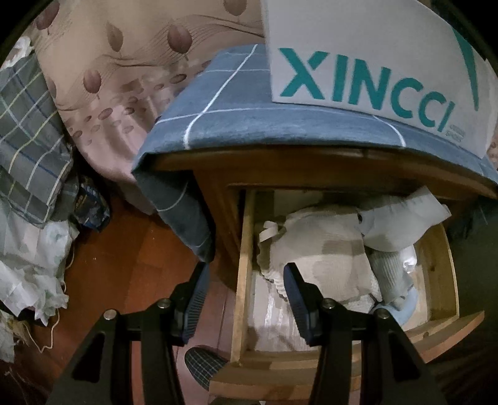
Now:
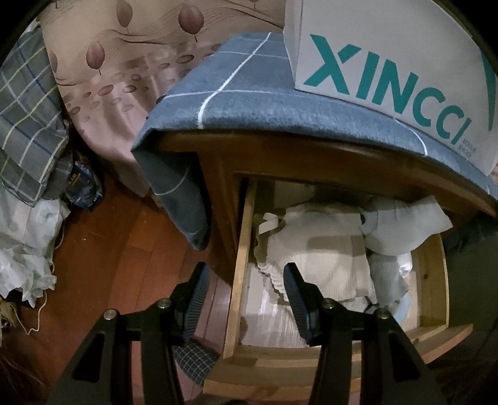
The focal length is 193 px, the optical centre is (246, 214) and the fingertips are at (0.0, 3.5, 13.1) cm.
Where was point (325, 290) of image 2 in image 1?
[326, 291]
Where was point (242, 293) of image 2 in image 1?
[246, 299]
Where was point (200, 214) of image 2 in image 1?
[203, 227]
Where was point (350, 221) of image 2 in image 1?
[348, 221]
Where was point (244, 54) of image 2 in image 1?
[229, 71]
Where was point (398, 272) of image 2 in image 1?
[402, 268]
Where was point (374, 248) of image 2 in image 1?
[374, 245]
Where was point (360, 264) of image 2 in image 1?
[360, 263]
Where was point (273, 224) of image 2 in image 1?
[273, 231]
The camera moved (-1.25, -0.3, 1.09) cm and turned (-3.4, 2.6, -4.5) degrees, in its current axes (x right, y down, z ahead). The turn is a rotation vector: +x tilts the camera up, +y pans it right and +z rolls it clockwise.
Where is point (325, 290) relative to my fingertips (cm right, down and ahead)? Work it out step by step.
Same point in image 1: (326, 291)
Lens distortion: too large to triangulate
Depth ~ 19.0 cm
Right of the camera ~ 8.9 cm
Down from the camera ~ 8.4 cm
Offset = (right, down, depth) - fingertips = (8.9, 8.4, 19.0) - (0.0, 3.5, 13.1) = (8.9, 4.9, 5.9) cm
Would the fingertips close on that exact spot? no
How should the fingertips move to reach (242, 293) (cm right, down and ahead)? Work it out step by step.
Same point in image 1: (246, 299)
Lens distortion: small
Without the rotation = (246, 299) rotated by (3.4, -2.6, 4.5) degrees = (231, 285)
Parallax in x = 231 - 242 = -11 px
Pixels from centre = 231 - 246 = -15 px
Depth = (focal length * move right - pixels from centre * move ahead) / parallax = (193 * (-1.25) - (-15) * 1.09) / (-11) = (-241.25 - (-16.35)) / (-11) = -224.9 / (-11) = 20.4 cm
Right of the camera ~ -0.4 cm
Down from the camera ~ 8.8 cm
Offset = (right, down, depth) - fingertips = (-0.4, 8.8, 20.4) - (0.0, 3.5, 13.1) = (-0.4, 5.3, 7.3) cm
Would the fingertips close on that exact spot? no
